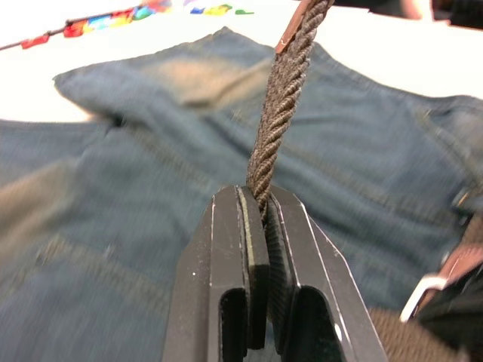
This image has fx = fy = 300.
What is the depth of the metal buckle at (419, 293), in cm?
15.0
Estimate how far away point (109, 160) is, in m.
0.255
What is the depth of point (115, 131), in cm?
28.2
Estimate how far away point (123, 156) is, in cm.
25.9
